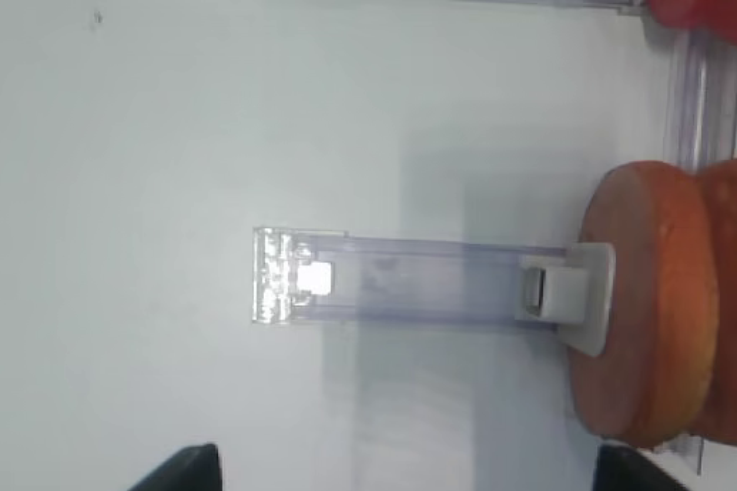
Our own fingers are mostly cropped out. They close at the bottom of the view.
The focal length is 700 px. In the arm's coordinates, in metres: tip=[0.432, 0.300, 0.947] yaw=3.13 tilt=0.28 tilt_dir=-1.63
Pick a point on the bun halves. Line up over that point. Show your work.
Bun halves: at (714, 321)
Spot straight below the gripper: (395, 340)
Error right in the picture ≈ 0.087 m
Error up in the picture ≈ 0.018 m
Picture right, in the arm's axes = (cos(yaw), sin(yaw)) = (cos(3.13), sin(3.13)) = (-1.000, 0.012)
Picture up, in the arm's axes = (-sin(yaw), cos(yaw)) = (-0.012, -1.000)
Move = error right * picture right + error up * picture up = 0.087 * (-1.000, 0.012) + 0.018 * (-0.012, -1.000) = (-0.087, -0.017) m
New position = tip + move = (0.432, 0.300) + (-0.087, -0.017) = (0.345, 0.283) m
Distance to move = sqrt((-0.087)^2 + (-0.017)^2) = 0.089 m
Lined up before moving (within 0.02 m)? 0.089 >= 0.02, so no
